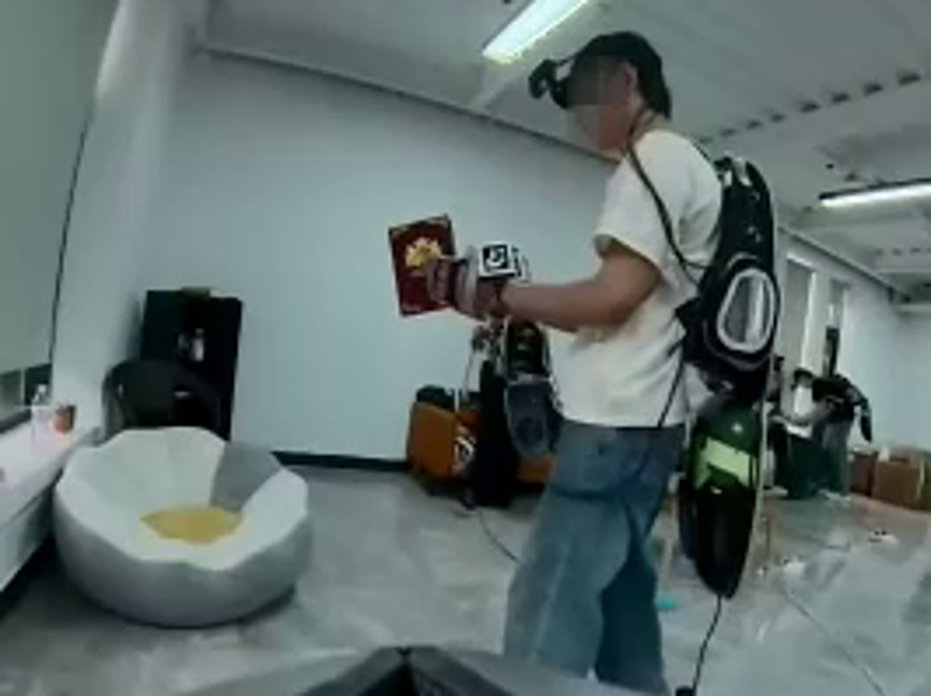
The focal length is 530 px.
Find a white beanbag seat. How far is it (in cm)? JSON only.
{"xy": [155, 582], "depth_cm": 133.8}
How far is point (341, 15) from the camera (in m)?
2.771
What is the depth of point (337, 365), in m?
3.447
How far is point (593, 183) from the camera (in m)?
3.882
